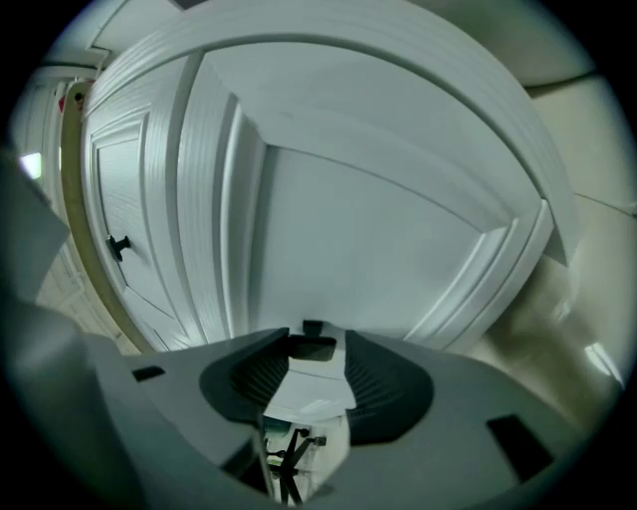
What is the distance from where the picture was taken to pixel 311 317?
109mm

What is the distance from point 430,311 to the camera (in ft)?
0.289

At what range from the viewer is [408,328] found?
9.7 centimetres

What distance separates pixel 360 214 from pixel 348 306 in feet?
0.183

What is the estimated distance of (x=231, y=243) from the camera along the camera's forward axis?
0.231 ft

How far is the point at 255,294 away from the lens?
0.091 meters

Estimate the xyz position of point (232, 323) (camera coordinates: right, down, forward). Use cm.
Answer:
(-6.7, 5.3, 10.0)

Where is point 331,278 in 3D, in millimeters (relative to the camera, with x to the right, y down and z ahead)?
(7, 13, 81)

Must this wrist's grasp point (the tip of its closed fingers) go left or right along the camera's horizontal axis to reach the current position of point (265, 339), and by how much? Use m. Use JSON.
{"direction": "left", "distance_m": 0.024}

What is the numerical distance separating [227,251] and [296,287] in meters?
0.043

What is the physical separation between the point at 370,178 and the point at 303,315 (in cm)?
9.6

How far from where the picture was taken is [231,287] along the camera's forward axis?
8.4 cm

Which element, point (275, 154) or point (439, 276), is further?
point (439, 276)

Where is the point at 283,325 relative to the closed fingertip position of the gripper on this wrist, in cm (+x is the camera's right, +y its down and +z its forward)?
(-2.2, 0.3, 0.3)

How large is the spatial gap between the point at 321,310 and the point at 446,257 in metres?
0.081

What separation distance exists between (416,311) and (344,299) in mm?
52

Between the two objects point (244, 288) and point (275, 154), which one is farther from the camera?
point (244, 288)

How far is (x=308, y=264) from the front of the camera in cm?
7.8

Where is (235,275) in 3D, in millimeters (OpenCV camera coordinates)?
(-49, 12, 80)

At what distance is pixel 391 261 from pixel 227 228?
3.32 inches

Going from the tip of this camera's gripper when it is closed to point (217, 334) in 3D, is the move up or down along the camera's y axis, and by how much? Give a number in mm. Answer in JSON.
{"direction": "down", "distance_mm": 22}

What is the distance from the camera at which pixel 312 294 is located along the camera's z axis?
3.43 inches

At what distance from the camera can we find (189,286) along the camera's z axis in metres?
0.089

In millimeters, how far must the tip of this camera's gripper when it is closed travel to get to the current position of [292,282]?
44

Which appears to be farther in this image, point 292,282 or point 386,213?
point 292,282
